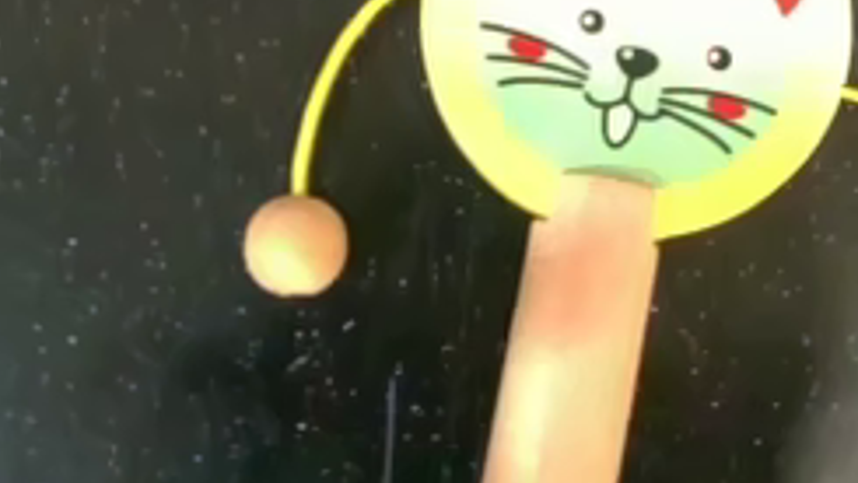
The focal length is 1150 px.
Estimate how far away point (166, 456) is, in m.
0.14
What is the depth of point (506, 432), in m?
0.12
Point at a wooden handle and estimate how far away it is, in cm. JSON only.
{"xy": [586, 274], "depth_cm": 12.5}
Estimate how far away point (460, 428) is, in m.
0.14
